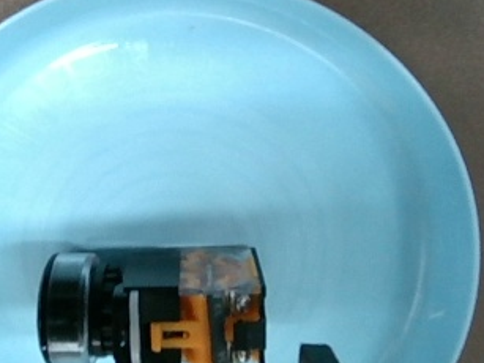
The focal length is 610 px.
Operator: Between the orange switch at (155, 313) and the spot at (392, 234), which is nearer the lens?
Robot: orange switch at (155, 313)
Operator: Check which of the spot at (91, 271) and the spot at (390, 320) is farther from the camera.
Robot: spot at (390, 320)
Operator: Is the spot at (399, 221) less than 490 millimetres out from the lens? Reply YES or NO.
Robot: YES
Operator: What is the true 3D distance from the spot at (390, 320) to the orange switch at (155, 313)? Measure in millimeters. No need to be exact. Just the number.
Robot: 86
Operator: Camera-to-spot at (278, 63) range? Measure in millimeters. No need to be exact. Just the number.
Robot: 187
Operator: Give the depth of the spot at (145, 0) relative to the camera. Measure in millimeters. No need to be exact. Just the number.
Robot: 173
